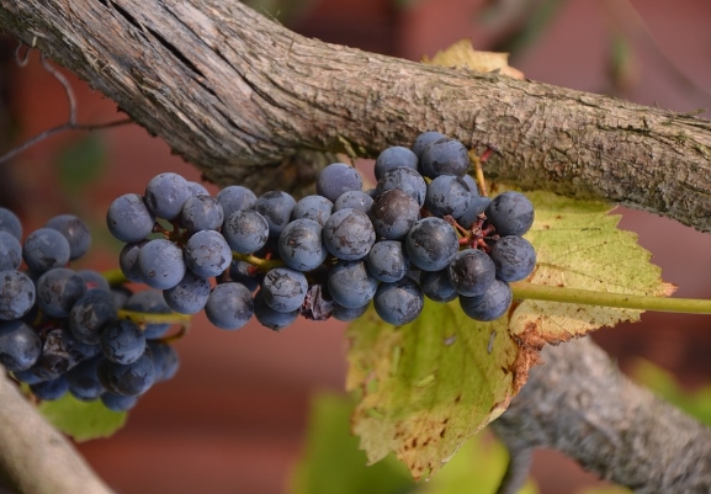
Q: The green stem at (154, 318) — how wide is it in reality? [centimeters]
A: 0.3 centimeters.
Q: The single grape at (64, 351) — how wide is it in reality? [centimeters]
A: 1.3 centimeters.
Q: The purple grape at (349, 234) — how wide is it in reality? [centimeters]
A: 1.4 centimeters.
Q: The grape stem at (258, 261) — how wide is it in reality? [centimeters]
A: 0.3 centimeters.
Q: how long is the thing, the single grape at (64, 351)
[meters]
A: 0.018 meters.
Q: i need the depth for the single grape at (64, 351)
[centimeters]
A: 32.0 centimeters.
